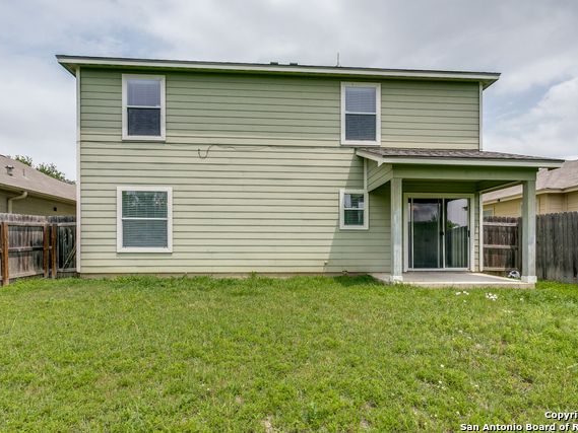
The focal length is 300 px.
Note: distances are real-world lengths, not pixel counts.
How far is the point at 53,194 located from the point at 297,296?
1316cm

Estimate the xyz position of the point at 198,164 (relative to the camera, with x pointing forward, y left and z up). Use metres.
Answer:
(7.27, 2.19, 1.26)

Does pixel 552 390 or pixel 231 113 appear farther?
pixel 231 113

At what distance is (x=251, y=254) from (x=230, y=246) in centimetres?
55

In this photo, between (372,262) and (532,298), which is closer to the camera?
(532,298)

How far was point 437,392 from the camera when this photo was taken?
234 cm

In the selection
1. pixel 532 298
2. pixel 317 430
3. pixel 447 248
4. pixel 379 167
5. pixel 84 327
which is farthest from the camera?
pixel 447 248

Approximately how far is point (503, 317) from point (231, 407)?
12.0 feet

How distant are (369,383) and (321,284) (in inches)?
153

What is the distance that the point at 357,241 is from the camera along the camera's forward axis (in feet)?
24.0

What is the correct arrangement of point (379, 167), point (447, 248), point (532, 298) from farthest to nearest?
point (447, 248)
point (379, 167)
point (532, 298)

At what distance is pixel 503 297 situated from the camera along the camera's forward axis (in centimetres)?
487

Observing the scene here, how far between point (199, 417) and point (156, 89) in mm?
7294

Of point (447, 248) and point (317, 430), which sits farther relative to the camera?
point (447, 248)

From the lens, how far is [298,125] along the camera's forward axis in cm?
736

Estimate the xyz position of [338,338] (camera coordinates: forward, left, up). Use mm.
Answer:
(3335, -570, -1387)

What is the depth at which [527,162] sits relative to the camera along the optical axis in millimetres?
5719

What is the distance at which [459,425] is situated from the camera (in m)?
1.98

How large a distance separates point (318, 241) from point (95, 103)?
6213mm

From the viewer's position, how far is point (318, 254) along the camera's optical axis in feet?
23.9

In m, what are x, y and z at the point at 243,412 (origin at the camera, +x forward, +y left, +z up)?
(2.15, 0.33, -1.42)

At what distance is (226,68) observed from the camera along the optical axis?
23.1 feet

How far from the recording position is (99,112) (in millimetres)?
7146
